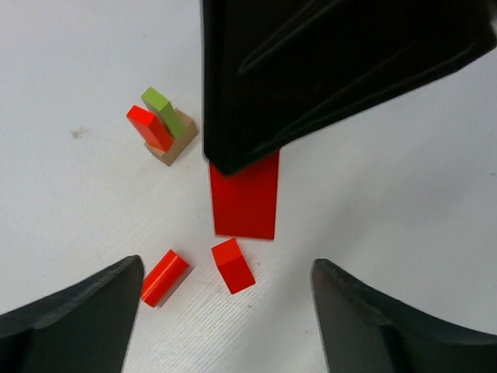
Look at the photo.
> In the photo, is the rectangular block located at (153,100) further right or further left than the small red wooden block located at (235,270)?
Left.
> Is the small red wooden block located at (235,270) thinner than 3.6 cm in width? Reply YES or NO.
YES.
